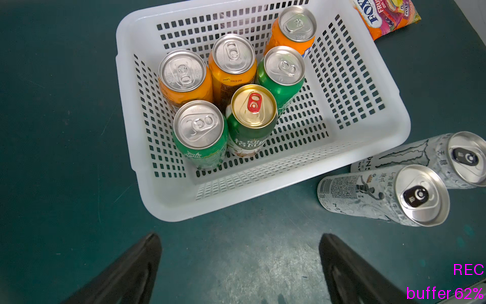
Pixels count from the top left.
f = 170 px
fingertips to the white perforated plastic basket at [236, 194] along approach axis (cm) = 8.1
